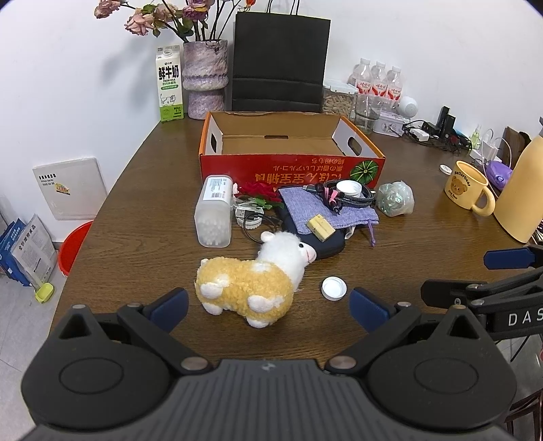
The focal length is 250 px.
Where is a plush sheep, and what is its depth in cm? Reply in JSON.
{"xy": [259, 288], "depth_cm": 23.1}
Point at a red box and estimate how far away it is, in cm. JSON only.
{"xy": [276, 147], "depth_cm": 56.6}
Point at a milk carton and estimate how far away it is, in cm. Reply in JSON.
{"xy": [168, 58], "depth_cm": 55.6}
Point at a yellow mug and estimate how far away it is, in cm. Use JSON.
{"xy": [466, 183], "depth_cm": 42.7}
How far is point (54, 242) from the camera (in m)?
1.122
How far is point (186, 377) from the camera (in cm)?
5.2
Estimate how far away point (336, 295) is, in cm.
28.5
